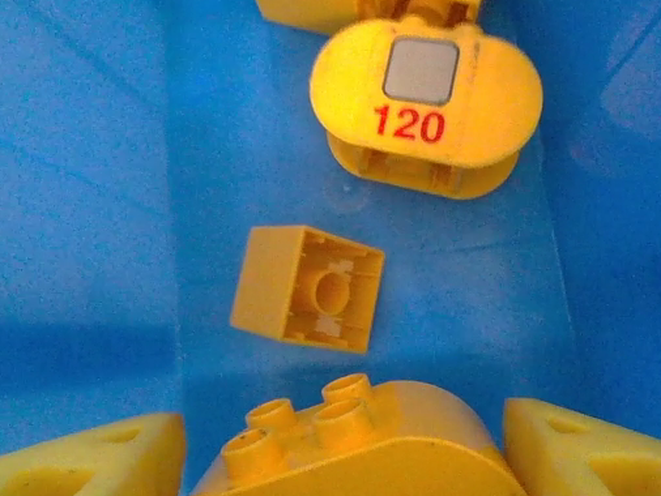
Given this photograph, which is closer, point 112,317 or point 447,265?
point 112,317

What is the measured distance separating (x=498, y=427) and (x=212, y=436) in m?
0.09

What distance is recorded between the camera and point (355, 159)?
0.16 m

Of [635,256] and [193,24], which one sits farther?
[193,24]

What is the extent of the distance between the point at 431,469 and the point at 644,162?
0.08m

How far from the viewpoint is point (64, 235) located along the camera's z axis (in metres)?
0.12

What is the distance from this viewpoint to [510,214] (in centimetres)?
16.3

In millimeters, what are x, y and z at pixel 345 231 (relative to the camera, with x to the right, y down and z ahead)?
(5, -5, 172)

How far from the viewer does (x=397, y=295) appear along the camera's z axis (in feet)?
0.54

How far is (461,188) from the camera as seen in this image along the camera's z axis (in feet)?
0.51

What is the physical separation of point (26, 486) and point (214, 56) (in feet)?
0.52

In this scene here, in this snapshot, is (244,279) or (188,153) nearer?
(244,279)

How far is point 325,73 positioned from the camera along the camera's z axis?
14.5 cm

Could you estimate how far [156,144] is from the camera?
172 millimetres

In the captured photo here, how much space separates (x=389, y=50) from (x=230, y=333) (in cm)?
10.2

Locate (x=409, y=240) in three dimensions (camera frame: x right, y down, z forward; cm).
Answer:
(2.6, -0.2, 16.8)

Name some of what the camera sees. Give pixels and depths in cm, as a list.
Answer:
- small yellow brick [306, 287]: 14.4 cm
- orange-yellow arched brick [348, 464]: 7.3 cm

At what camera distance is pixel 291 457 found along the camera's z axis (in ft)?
0.26
